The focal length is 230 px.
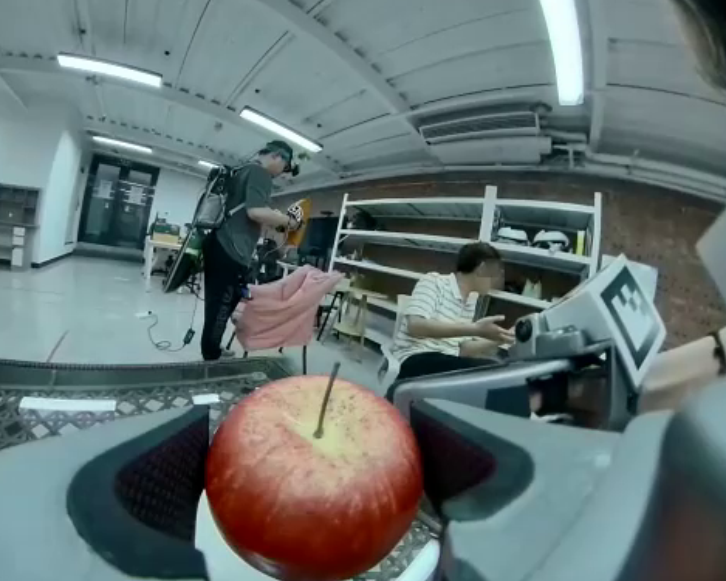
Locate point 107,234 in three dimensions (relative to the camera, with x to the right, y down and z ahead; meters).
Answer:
(-5.522, -1.287, 3.174)

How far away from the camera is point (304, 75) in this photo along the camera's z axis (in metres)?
1.97

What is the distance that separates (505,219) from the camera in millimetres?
2593

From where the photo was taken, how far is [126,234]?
3.50m

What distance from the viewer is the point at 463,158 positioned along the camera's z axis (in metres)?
2.77

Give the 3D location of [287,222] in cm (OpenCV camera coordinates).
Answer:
(-44.9, -41.9, 132.7)

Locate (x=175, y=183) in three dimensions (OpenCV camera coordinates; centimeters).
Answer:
(-418.1, -253.3, 397.8)

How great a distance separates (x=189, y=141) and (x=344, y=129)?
335.0 cm

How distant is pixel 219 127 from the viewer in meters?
3.01

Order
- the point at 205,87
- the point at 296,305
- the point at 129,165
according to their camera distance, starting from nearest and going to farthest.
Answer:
the point at 296,305 → the point at 205,87 → the point at 129,165

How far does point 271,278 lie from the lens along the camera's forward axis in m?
4.42

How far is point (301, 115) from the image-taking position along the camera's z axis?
277.0 centimetres

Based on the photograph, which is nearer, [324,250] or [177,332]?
[177,332]

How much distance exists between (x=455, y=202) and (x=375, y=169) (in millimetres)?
1999

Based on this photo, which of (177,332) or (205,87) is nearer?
(177,332)

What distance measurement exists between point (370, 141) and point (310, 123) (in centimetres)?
95.6

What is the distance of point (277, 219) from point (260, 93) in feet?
8.01

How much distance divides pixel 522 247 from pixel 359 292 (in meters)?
1.77

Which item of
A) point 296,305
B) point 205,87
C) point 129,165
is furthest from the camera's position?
point 129,165

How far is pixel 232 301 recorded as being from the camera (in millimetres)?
1291

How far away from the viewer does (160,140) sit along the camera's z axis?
310.8 centimetres

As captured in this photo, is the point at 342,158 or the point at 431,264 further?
the point at 342,158

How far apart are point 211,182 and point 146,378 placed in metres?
1.26
